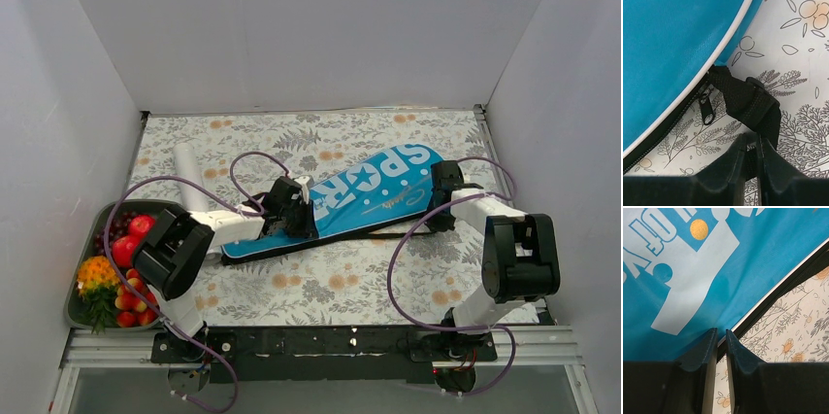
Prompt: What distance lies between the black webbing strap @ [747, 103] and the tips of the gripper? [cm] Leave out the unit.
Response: 3.2

